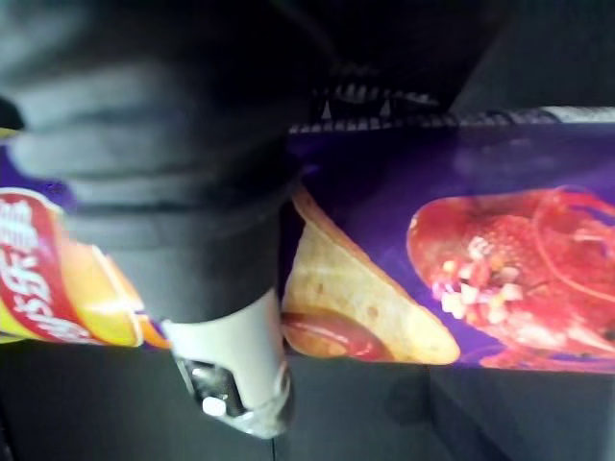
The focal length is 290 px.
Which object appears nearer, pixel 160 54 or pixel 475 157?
pixel 160 54

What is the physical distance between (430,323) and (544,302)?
0.026m

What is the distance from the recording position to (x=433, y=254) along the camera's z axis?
2.82 inches

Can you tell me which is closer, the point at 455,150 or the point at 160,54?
the point at 160,54

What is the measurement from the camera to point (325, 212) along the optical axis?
75 millimetres

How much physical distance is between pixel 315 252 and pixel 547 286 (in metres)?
0.055

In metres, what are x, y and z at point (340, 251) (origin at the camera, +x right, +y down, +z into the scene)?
(0.011, 0.002, 0.076)

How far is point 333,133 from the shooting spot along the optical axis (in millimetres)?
80

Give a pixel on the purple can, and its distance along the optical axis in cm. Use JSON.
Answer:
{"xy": [460, 192], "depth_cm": 7.0}

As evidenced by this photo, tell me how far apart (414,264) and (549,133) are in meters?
0.045

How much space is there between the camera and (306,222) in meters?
0.076

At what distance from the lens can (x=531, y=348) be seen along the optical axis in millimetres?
74

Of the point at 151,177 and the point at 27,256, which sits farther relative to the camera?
the point at 27,256

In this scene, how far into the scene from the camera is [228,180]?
51mm

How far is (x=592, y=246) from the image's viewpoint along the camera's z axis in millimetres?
65

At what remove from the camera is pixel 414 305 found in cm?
7.6

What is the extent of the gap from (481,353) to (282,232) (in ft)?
0.203

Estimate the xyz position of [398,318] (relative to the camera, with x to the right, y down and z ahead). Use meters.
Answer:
(0.026, 0.020, 0.077)
